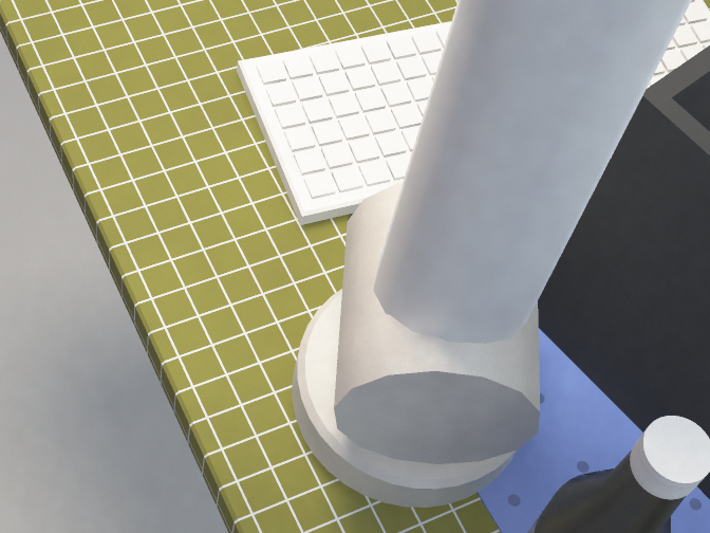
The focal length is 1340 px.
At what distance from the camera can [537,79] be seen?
495 millimetres

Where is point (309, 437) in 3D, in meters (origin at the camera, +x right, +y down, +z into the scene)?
(-0.026, 0.097, 0.763)

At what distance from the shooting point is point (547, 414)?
80.9 cm

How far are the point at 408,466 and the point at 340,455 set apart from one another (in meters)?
0.038

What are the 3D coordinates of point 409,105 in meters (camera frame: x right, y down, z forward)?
(0.036, -0.108, 0.898)

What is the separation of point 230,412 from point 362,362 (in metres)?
0.137

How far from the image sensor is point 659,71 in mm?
950

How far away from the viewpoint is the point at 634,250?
28.62 inches

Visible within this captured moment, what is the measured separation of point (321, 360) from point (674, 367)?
0.654 ft

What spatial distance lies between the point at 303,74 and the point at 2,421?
799mm

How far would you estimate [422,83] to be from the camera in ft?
2.987

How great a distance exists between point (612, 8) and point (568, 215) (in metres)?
0.136

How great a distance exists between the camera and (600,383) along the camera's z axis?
2.688 feet

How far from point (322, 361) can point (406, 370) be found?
121mm

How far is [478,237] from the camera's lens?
58.3 centimetres

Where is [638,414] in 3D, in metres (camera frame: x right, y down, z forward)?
(0.171, 0.089, 0.805)

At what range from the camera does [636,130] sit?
676 mm

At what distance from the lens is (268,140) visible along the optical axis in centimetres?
87.5
